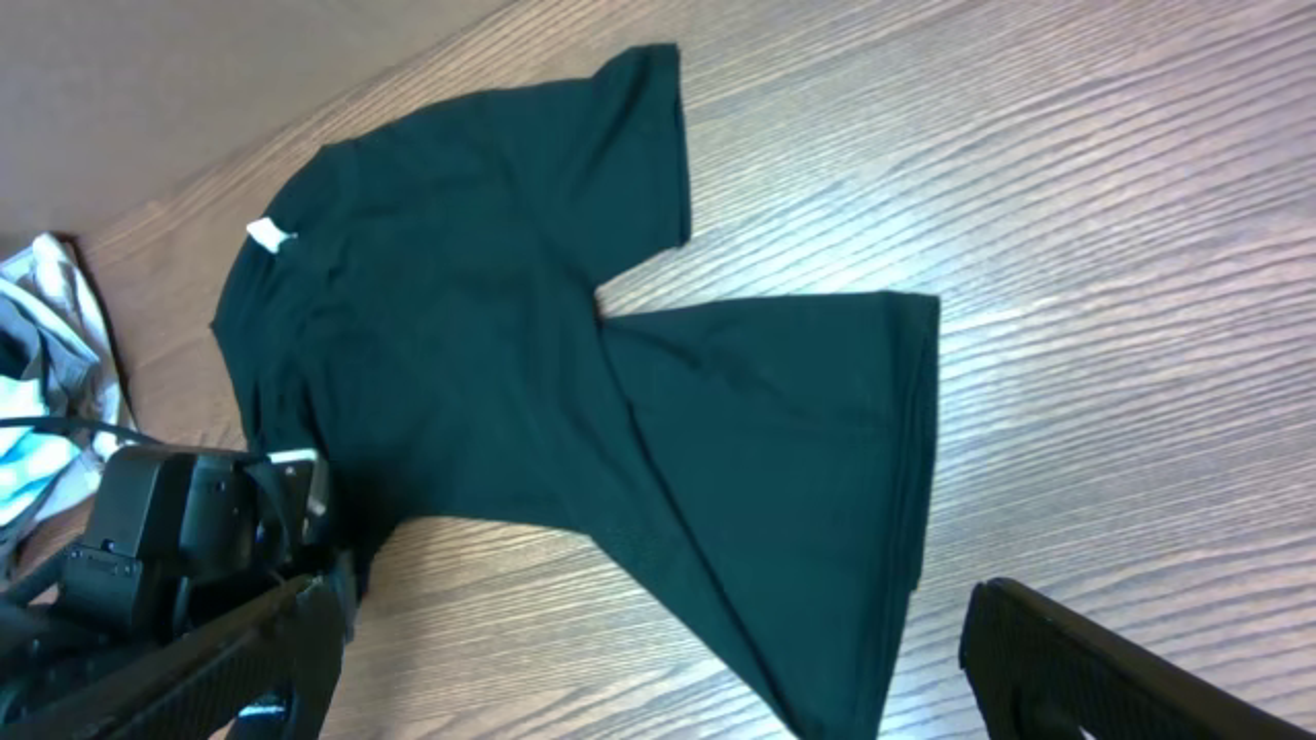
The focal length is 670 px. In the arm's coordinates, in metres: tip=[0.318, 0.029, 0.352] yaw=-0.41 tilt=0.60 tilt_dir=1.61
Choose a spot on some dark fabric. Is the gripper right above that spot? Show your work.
Dark fabric: at (706, 432)
Going straight down, the gripper lands at: (811, 478)
Gap right in the picture ≈ -0.071 m
Gap up in the picture ≈ 0.029 m
Picture right, in the arm's axes = (cos(yaw), sin(yaw)) = (cos(-0.41), sin(-0.41)) = (0.917, -0.399)
Picture up, in the arm's axes = (-sin(yaw), cos(yaw)) = (0.399, 0.917)
Move = gap right × picture right + gap up × picture up = -0.071 × (0.917, -0.399) + 0.029 × (0.399, 0.917) = (-0.054, 0.055) m
Target = tip + move = (0.318, 0.029) + (-0.054, 0.055) = (0.264, 0.084) m
Distance to move = √((-0.054)² + 0.055²) = 0.077 m
Lined up (within 0.02 m)? 0.077 ≥ 0.02, so no
